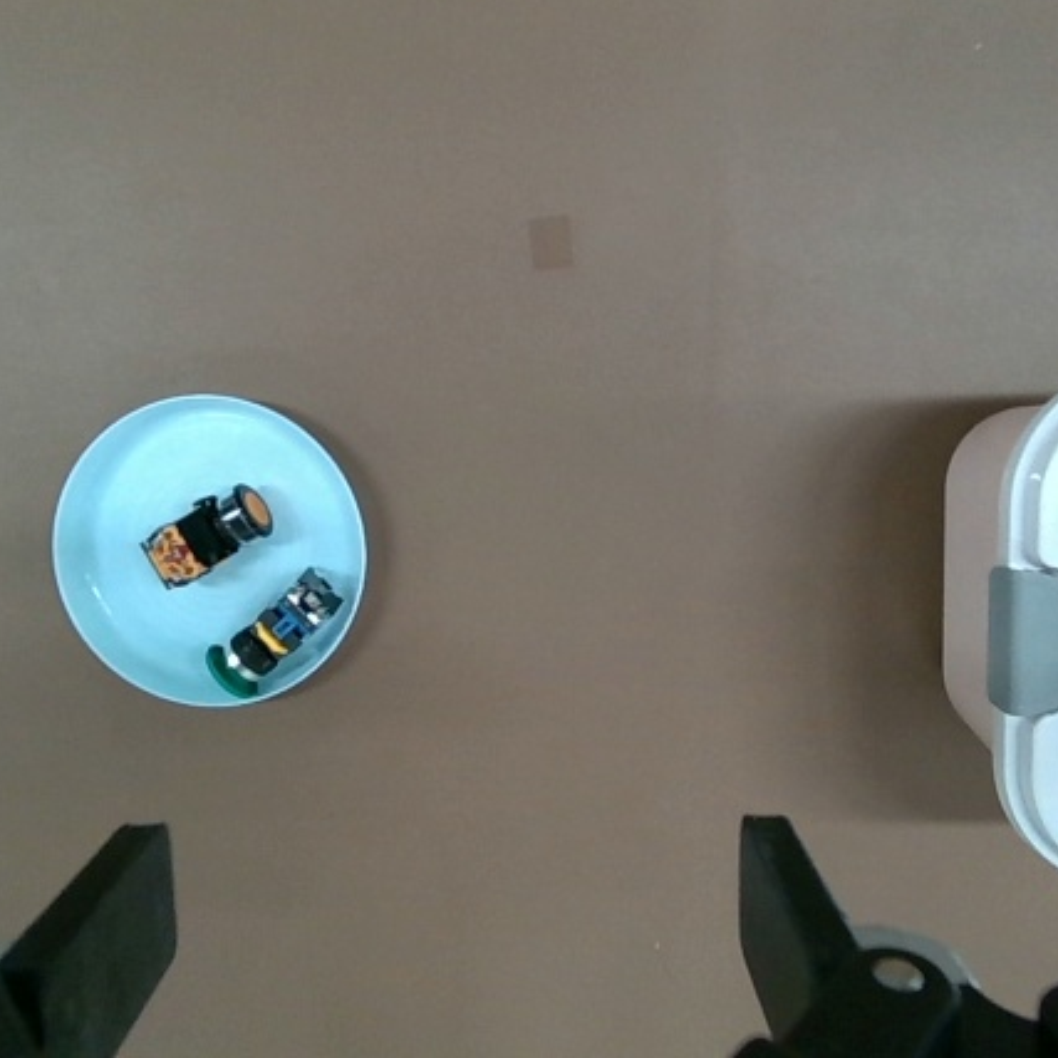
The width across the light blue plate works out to 18.3 centimetres.
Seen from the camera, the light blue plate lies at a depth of 56.6 centimetres.
